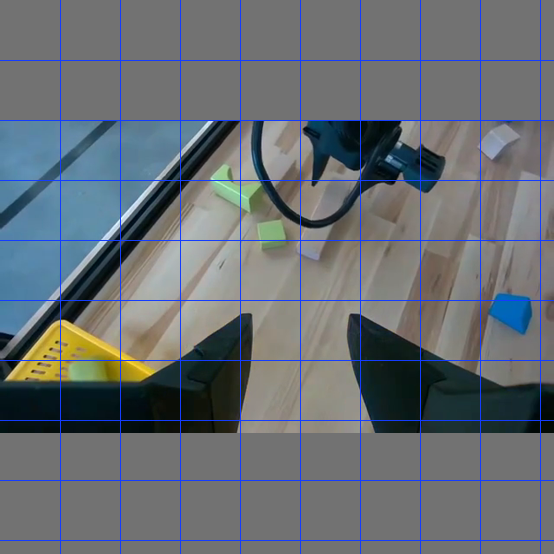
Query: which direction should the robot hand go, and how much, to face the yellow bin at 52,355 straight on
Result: 0.218 meters left; 0.096 meters down.
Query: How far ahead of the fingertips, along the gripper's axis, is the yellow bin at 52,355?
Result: 0.117 meters.
